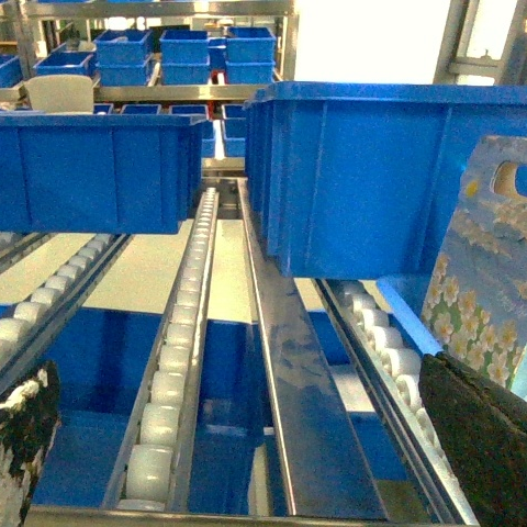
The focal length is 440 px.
Quick one: is the flower gift bag @ column 486, row 293 right or left of the gripper in the frame?
Answer:
right
In image coordinates, is the conveyor @ column 321, row 482 located right or left of the flower gift bag @ column 486, row 293?
Answer:
left
Does 20 cm of forward motion undershoot the flower gift bag @ column 486, row 293, in terms of where the gripper's fingertips end up?
Answer:
no
Please state whether the conveyor @ column 321, row 482 is down or up from the flower gift bag @ column 486, row 293 in the image frame.
Answer:
down
Moving forward 2 cm, would the gripper's fingertips go farther than the conveyor @ column 321, row 482?
Answer:
no
